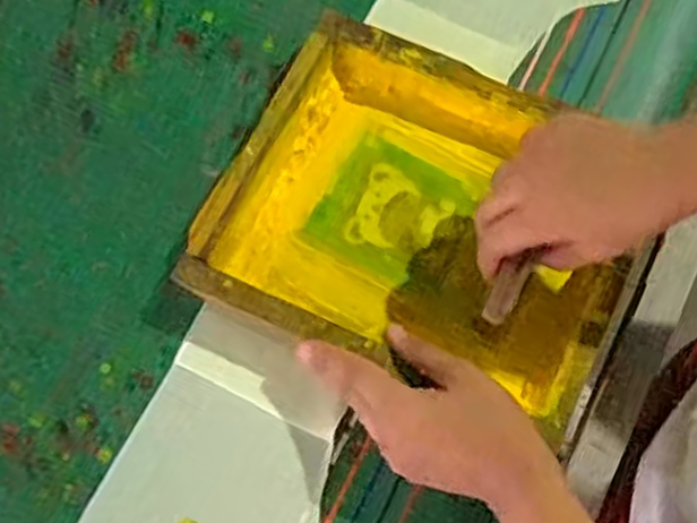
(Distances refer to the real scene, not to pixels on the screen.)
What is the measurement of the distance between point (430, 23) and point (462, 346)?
27.4cm

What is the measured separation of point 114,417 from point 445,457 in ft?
0.836

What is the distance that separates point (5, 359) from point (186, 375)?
0.140 metres

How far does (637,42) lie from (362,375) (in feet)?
1.196

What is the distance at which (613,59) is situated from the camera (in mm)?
694

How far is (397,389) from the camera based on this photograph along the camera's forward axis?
0.554 m

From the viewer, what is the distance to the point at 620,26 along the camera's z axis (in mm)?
698

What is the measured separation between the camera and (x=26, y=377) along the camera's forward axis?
0.666 m

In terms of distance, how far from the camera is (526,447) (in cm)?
53.3

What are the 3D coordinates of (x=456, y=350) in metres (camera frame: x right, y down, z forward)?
(0.080, 0.066, 0.626)

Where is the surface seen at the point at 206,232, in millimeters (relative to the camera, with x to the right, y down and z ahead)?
(-100, -21, 619)

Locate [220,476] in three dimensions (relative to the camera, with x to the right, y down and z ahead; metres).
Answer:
(-0.090, 0.152, 0.623)

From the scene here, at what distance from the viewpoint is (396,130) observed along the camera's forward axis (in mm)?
679

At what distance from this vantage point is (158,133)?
69.9cm

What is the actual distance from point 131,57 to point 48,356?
0.247 meters

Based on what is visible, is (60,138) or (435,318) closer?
(435,318)

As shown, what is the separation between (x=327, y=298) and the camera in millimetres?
646

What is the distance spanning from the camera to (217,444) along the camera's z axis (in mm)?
631

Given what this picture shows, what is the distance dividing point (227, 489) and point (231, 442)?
33 millimetres

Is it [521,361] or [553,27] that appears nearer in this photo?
[521,361]

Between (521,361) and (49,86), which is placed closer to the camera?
(521,361)
